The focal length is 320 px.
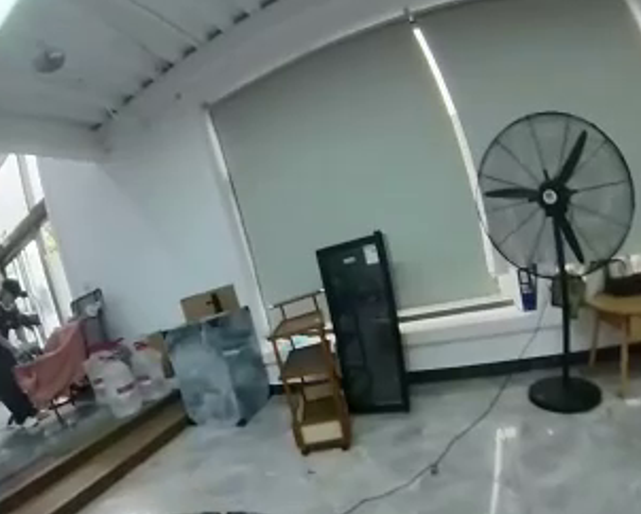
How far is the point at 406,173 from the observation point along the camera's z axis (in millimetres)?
2437

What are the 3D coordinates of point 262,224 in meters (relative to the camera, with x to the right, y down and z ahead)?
(-0.473, -0.283, 2.729)

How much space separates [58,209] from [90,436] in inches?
114.79

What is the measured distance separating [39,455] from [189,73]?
10.709 ft

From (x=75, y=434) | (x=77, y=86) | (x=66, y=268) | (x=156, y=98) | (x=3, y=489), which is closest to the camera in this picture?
(x=3, y=489)

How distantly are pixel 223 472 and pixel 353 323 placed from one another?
1143 mm

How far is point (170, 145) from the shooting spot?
2.750 metres

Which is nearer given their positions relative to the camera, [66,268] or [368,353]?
[368,353]

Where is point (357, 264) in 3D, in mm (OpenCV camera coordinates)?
(210, 40, 1903)

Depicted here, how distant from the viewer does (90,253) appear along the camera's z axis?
304.4 centimetres

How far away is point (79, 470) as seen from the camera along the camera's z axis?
1.319 meters

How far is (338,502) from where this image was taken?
1091 mm

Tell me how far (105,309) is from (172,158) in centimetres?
179.8

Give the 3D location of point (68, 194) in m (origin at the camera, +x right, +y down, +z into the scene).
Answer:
(-2.803, -0.933, 3.107)

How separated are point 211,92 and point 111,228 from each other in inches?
65.31

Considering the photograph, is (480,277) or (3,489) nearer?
(3,489)

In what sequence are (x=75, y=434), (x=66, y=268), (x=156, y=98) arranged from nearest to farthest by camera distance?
1. (x=75, y=434)
2. (x=156, y=98)
3. (x=66, y=268)

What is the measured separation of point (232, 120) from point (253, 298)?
5.093ft

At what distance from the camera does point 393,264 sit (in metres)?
2.483

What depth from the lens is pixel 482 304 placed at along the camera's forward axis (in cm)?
233.0

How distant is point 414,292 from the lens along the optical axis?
2.450m

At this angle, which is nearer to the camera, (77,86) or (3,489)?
(3,489)

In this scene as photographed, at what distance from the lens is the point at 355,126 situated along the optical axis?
251.3 centimetres
